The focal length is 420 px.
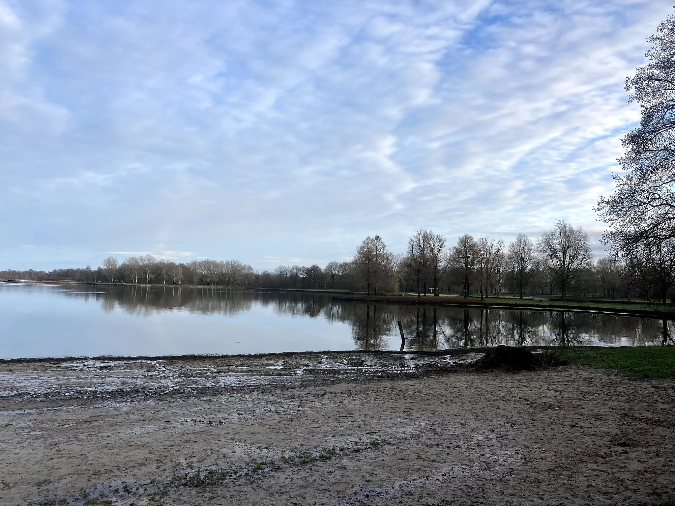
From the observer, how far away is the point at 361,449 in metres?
6.29

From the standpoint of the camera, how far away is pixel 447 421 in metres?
7.89

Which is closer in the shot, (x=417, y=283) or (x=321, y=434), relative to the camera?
(x=321, y=434)

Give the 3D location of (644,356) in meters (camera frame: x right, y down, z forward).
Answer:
(10.46, 3.52, 14.27)

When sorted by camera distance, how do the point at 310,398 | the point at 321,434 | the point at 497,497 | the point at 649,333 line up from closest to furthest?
the point at 497,497 → the point at 321,434 → the point at 310,398 → the point at 649,333

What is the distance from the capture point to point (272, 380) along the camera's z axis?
13.3 m

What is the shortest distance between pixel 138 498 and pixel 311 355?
14566mm

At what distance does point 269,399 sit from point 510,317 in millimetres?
37187

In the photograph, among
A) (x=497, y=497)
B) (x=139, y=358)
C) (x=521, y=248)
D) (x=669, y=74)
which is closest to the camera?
(x=497, y=497)

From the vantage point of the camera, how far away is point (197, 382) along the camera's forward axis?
12.9 m

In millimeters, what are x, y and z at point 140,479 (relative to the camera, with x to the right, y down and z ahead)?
(-2453, 2831, 5223)

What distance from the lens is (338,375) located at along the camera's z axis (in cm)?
1448

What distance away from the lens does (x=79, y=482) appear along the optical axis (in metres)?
5.16

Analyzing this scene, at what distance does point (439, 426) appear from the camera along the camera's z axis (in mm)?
7555

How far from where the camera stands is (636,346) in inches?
779

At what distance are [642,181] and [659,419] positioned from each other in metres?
9.25

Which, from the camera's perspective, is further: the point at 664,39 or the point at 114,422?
the point at 664,39

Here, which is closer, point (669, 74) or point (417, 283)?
point (669, 74)

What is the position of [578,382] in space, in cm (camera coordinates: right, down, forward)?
(641, 345, 1112)

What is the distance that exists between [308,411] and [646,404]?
6964mm

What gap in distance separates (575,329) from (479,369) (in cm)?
2110

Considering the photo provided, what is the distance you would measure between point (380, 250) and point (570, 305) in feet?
107

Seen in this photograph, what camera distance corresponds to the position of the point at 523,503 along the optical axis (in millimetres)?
4469
